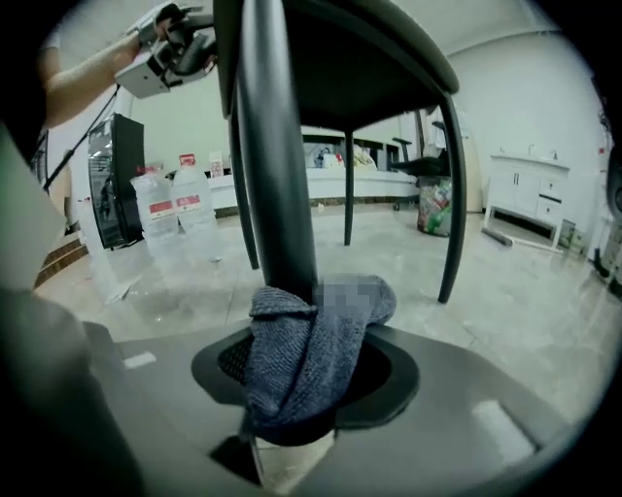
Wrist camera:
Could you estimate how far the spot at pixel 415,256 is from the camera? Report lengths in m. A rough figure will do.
It's roughly 0.43 meters from the lens.

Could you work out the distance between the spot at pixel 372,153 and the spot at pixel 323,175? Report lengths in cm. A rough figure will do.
Roughly 116 centimeters.

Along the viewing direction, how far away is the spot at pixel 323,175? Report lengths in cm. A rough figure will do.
That's 148 centimeters.

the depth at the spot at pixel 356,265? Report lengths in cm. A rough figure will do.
Roughly 41 centimeters.

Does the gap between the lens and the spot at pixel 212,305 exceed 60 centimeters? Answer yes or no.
No

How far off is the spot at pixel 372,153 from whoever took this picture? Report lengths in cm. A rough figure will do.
About 194 centimeters.

